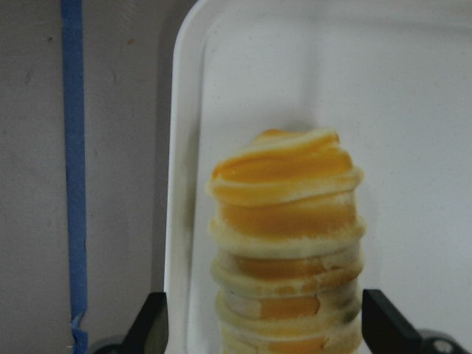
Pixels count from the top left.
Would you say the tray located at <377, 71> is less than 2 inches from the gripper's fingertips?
No

